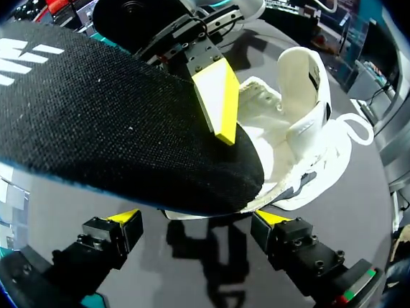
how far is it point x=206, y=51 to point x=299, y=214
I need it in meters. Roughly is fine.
0.21

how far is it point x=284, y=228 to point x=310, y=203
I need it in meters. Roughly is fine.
0.15

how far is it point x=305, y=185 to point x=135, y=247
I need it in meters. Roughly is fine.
0.23

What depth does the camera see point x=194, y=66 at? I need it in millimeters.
79

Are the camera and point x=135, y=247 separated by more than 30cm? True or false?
False.

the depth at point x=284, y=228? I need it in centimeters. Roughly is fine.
6

